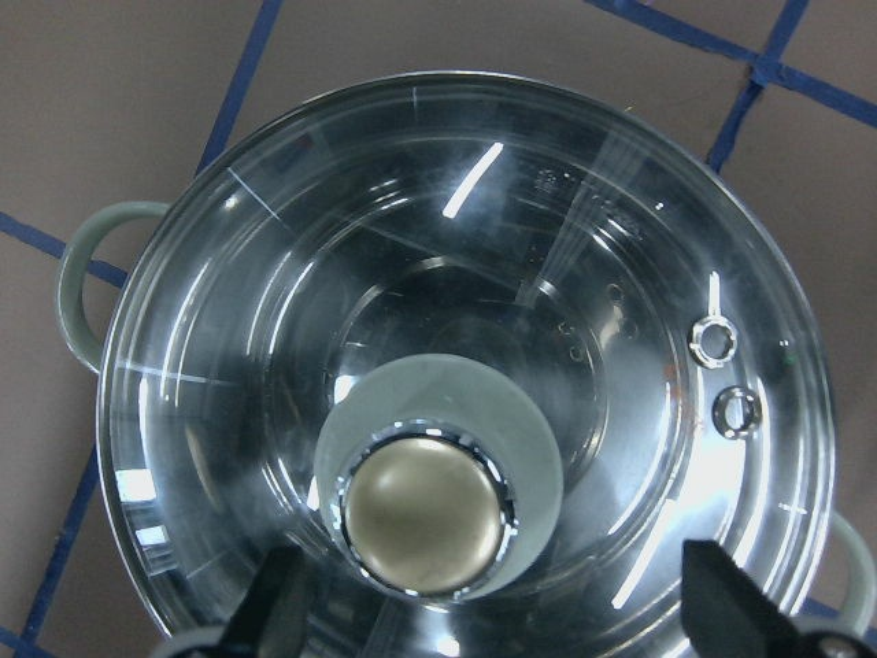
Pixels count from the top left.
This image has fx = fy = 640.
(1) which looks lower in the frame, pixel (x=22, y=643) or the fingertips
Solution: Pixel (x=22, y=643).
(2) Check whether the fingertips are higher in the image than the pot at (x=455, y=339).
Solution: No.
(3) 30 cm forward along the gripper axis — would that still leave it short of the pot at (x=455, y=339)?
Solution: No.
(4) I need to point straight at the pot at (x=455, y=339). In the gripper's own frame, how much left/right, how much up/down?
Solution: Left 0.5 cm / up 3.6 cm.
